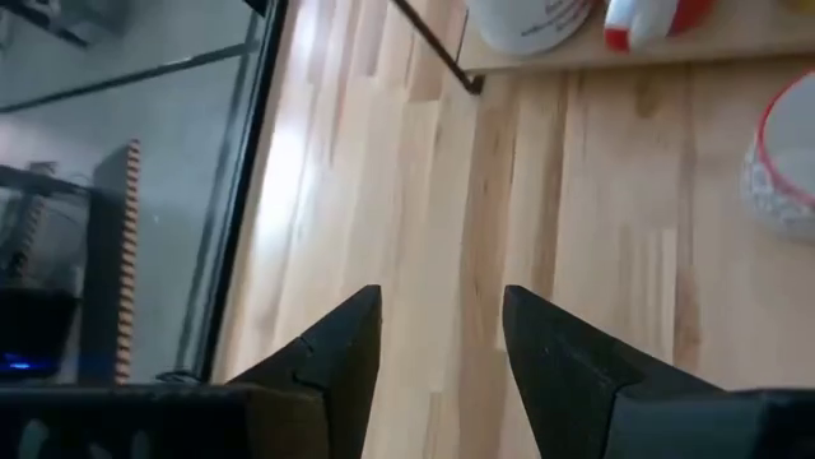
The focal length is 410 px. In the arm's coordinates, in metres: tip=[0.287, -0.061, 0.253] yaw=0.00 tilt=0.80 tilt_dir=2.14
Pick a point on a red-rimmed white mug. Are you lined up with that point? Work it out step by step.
Red-rimmed white mug: at (779, 163)
Spot straight below the gripper: (581, 341)
Offset right in the picture ≈ 0.119 m
Offset up in the picture ≈ 0.083 m
Picture right, in the arm's axes = (cos(yaw), sin(yaw)) = (cos(0.00), sin(0.00)) = (1.000, 0.000)
Picture up, in the arm's axes = (-sin(yaw), cos(yaw)) = (0.000, 1.000)
Move = offset right · picture right + offset up · picture up = 0.119 · (1.000, 0.000) + 0.083 · (0.000, 1.000) = (0.119, 0.083) m
Goal = tip + move = (0.287, -0.061) + (0.119, 0.083) = (0.406, 0.022) m
Length of the move = √(0.119² + 0.083²) = 0.145 m
Lined up (within 0.02 m)? 0.145 ≥ 0.02, so no
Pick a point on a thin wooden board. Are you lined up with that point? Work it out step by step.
Thin wooden board: at (751, 29)
Spot straight below the gripper: (581, 341)
Offset right in the picture ≈ 0.139 m
Offset up in the picture ≈ 0.199 m
Picture right, in the arm's axes = (cos(yaw), sin(yaw)) = (cos(0.00), sin(0.00)) = (1.000, 0.000)
Picture up, in the arm's axes = (-sin(yaw), cos(yaw)) = (0.000, 1.000)
Move = offset right · picture right + offset up · picture up = 0.139 · (1.000, 0.000) + 0.199 · (0.000, 1.000) = (0.139, 0.199) m
Goal = tip + move = (0.287, -0.061) + (0.139, 0.199) = (0.426, 0.138) m
Length of the move = √(0.139² + 0.199²) = 0.243 m
Lined up (within 0.02 m)? 0.243 ≥ 0.02, so no
